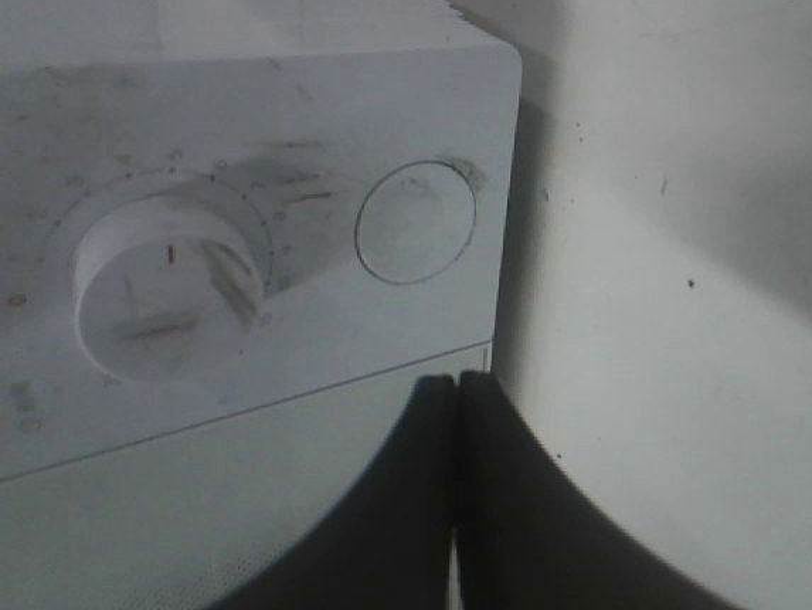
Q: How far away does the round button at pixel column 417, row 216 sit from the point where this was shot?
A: Estimated at 18.7 centimetres.
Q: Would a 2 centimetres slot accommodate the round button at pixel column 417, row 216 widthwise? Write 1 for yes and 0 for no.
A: 0
